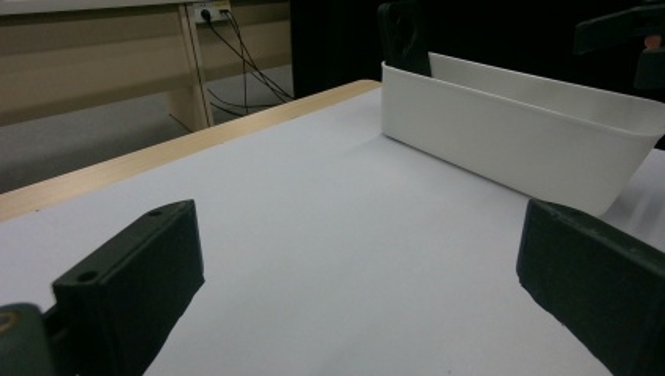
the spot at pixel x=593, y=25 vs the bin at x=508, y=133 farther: bin at x=508, y=133
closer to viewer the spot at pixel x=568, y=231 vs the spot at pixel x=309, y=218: spot at pixel x=568, y=231
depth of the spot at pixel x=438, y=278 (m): 0.27
